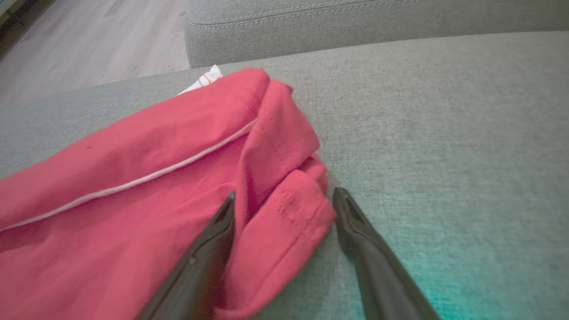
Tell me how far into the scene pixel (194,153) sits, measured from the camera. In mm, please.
112
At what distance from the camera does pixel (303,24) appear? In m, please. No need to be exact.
0.26
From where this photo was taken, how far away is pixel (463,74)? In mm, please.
115
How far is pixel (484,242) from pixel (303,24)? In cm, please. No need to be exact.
28
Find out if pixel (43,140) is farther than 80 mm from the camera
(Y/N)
Y
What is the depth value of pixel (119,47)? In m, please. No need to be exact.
0.97
